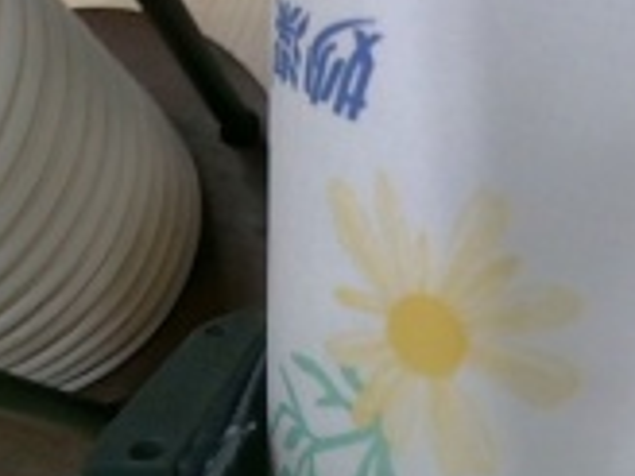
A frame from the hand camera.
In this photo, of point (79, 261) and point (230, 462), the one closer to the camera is point (230, 462).
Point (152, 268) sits 16.1 centimetres from the camera.
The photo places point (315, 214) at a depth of 5.5 centimetres.
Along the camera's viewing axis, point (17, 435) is 17.0 centimetres out.
